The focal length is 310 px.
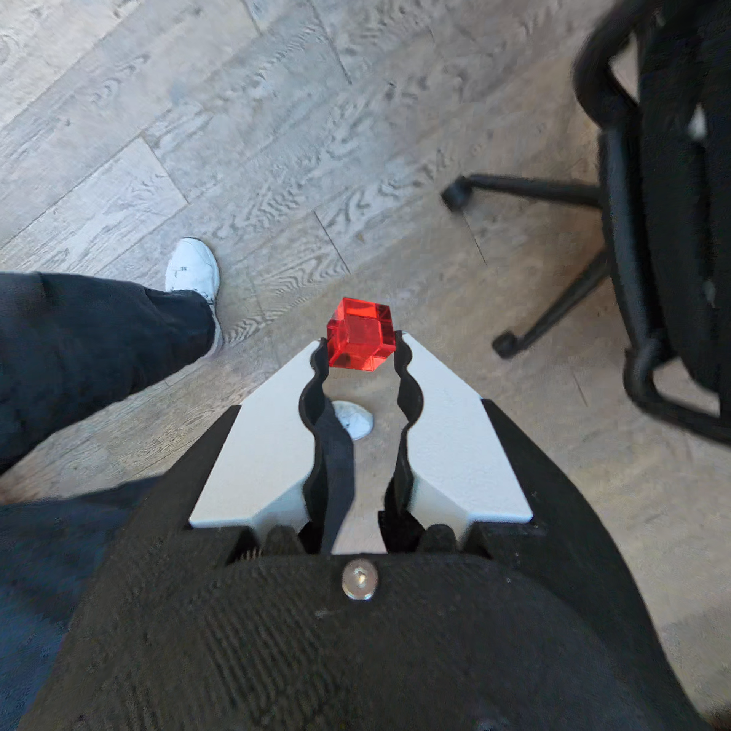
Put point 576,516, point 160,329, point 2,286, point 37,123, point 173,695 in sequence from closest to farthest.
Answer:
1. point 173,695
2. point 576,516
3. point 2,286
4. point 160,329
5. point 37,123

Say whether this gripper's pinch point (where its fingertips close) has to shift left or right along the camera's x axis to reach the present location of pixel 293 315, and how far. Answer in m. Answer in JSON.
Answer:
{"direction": "left", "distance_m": 0.188}

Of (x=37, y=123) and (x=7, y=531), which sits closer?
(x=7, y=531)

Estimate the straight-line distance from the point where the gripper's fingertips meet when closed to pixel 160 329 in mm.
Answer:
538

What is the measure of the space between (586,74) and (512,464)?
469 mm

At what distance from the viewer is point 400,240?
0.751 metres

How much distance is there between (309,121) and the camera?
67.9cm

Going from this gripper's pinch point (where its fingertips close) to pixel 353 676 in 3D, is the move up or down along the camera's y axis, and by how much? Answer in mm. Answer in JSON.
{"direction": "down", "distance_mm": 54}

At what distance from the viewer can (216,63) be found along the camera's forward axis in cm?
64.9

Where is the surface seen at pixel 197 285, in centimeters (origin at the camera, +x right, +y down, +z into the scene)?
(-39.6, -18.9, 72.4)

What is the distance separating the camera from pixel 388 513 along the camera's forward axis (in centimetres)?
91.5

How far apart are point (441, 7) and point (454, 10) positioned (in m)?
0.029

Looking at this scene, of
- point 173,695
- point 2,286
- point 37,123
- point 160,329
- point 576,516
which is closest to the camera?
point 173,695

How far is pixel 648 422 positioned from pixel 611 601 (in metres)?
1.152

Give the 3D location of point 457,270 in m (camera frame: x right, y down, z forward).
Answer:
(0.231, -0.239, 0.769)

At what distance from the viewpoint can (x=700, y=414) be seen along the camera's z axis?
0.370 meters

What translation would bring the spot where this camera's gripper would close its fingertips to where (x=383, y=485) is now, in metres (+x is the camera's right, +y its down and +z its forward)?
(0.060, 0.389, 0.810)

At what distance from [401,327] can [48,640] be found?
2.453ft

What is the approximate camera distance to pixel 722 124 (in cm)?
26.6

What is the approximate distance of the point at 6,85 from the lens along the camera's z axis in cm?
66.3

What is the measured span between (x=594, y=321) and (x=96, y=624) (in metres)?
1.004

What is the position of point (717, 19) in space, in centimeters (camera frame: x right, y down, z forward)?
(28.2, -27.6, 24.5)

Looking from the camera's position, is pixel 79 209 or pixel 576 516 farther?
pixel 79 209

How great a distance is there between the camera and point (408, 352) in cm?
12.0

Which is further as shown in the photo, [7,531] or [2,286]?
[2,286]

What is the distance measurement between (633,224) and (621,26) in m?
0.198

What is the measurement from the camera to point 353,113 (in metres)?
0.675
